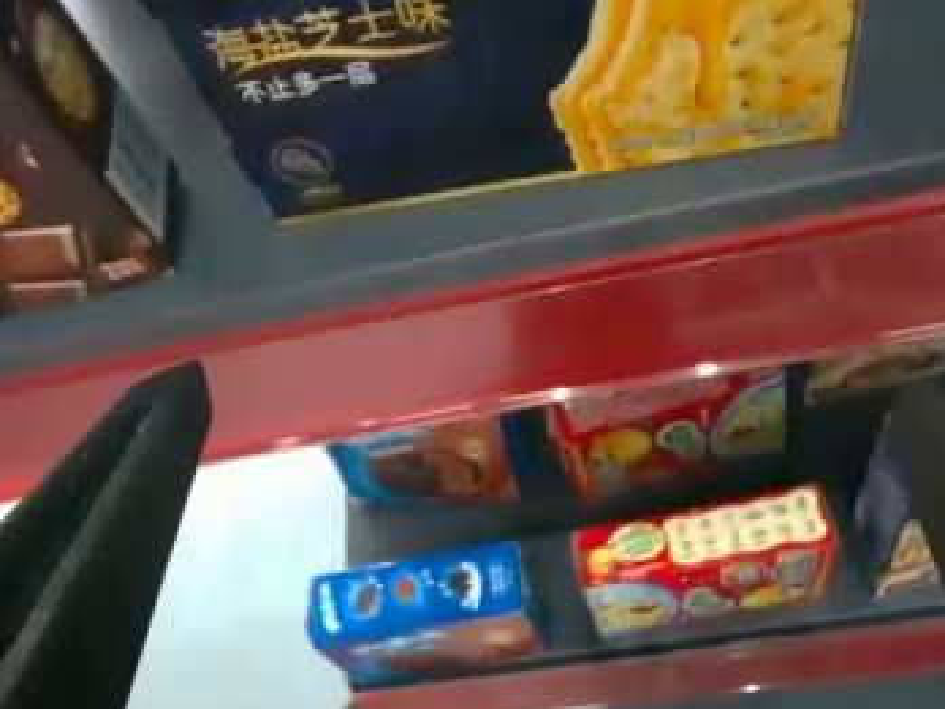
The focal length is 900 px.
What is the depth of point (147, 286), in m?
0.251
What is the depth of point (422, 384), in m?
0.246
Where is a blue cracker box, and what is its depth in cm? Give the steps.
Position in the image: (427, 615)
Edge pixels: (309, 637), (528, 598)
Span in the image = sqrt((528 - 309)^2 + (637 - 598)^2) = 222 px
Physical span ≈ 13.5 cm
Distance from the camera = focal length * physical span / span in the image = 900 * 13.5 / 222 = 54.7 cm
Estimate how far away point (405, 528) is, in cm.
62.9
